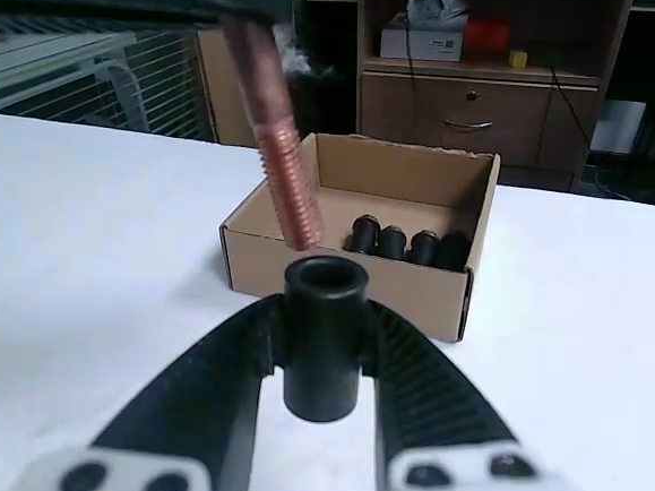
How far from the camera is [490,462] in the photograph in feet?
0.256

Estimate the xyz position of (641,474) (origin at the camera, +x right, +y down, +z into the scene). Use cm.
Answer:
(13.8, 10.1, 22.3)

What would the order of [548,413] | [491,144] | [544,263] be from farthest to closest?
[491,144] → [544,263] → [548,413]

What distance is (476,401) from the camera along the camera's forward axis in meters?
0.095

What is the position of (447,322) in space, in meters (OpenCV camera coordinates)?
(0.067, 0.044, 0.286)

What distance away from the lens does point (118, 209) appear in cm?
42.3

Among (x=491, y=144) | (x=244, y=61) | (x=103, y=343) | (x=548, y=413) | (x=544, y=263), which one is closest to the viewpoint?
(x=244, y=61)

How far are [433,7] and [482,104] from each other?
279 millimetres

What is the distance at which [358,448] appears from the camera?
0.238m

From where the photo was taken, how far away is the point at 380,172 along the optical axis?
415mm

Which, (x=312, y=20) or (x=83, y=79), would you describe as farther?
(x=312, y=20)

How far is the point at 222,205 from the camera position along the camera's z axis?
16.78 inches

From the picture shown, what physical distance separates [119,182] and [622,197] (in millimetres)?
1786

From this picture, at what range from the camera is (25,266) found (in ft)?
1.178

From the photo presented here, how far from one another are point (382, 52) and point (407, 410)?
1.203 m

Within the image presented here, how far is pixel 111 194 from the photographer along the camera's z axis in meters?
0.444

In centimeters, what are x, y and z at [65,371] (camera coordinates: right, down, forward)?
(-14.1, 6.8, 28.0)

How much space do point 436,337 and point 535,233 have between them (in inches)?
5.64

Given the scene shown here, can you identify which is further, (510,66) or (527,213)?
(510,66)

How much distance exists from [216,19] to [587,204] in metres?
0.393

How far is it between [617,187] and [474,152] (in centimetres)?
98.1

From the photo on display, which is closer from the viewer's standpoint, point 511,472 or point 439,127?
point 511,472

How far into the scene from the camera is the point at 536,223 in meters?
0.393
